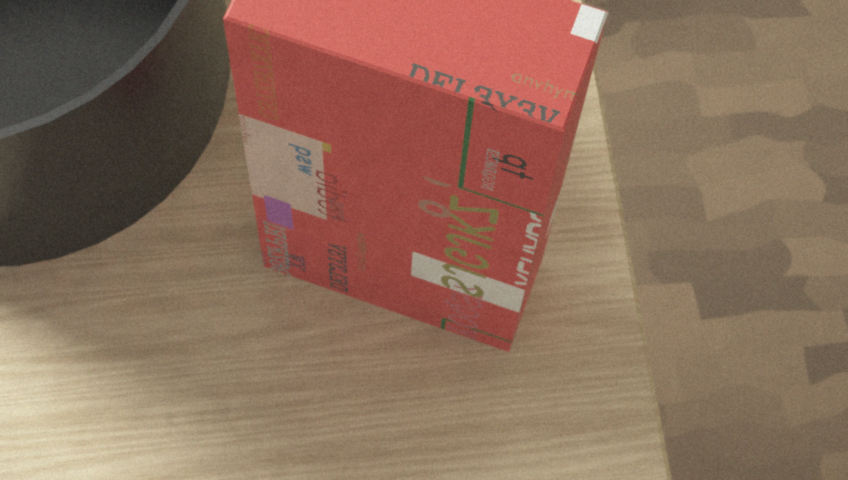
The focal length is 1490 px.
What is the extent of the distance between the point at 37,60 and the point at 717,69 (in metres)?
1.127

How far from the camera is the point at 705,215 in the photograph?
151.4cm

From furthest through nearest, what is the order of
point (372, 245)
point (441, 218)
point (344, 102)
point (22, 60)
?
point (22, 60), point (372, 245), point (441, 218), point (344, 102)

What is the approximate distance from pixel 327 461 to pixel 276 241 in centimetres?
7.6

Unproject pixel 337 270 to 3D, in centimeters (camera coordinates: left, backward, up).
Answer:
(3.0, -51.1, -1.0)

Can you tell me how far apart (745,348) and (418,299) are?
100.3 cm

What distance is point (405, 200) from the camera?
442mm

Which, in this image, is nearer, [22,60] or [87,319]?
[87,319]

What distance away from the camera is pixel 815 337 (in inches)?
57.63

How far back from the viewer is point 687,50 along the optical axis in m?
1.593

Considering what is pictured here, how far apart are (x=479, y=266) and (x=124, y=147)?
0.124 metres

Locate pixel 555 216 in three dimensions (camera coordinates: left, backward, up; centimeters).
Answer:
(-4.8, -54.5, 0.9)

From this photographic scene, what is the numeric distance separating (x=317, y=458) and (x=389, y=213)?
100 millimetres

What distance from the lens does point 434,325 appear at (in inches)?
20.66

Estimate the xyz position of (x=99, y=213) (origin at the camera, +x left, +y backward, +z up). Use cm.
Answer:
(11.2, -51.6, 0.9)

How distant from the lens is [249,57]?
1.305ft

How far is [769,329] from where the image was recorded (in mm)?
1466

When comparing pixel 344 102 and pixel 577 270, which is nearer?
pixel 344 102

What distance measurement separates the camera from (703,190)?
1.526 metres

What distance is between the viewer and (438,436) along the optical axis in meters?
0.510

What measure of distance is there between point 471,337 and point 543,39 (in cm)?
16.3

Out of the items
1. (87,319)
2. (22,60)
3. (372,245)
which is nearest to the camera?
(372,245)
